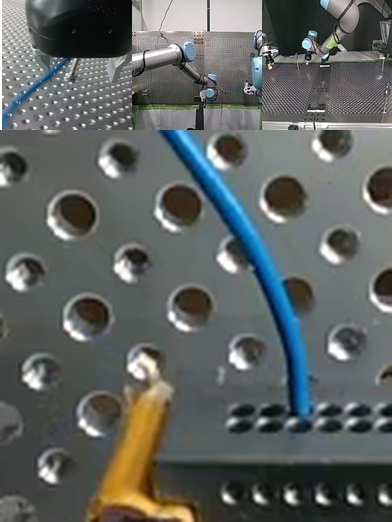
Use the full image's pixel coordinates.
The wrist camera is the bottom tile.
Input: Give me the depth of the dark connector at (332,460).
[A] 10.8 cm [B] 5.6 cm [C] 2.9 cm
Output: [A]
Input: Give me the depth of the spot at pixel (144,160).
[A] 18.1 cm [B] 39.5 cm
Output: [A]
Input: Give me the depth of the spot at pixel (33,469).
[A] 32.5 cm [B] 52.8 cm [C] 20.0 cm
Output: [C]
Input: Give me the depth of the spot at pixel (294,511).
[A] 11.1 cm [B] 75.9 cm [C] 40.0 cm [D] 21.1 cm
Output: [A]
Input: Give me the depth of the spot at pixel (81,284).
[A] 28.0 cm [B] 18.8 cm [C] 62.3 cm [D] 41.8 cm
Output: [B]
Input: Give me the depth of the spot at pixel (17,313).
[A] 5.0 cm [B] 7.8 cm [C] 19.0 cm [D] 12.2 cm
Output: [C]
